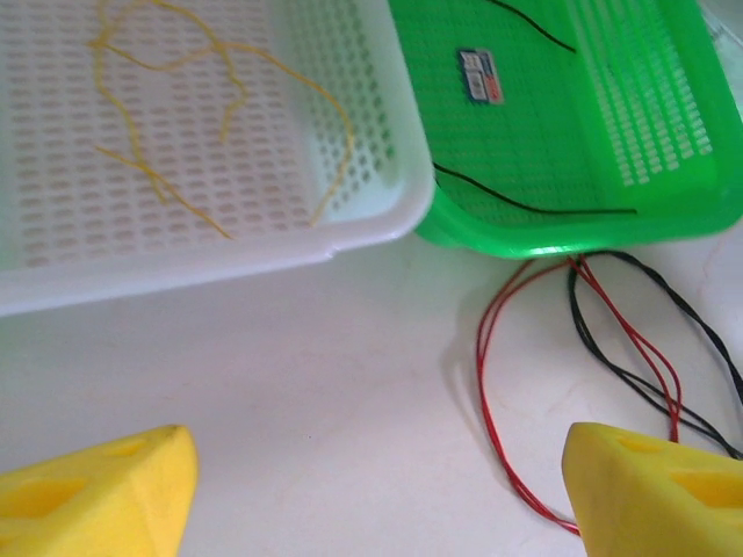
Q: Would the green basket at pixel 620,122 be on the right or left hand side of a person facing the camera head-on?
1: left
2: right
A: 1
Q: If the green basket at pixel 620,122 must end up exactly halfway across the photo, which way does it travel, left or right?
1: right
2: left
A: 2
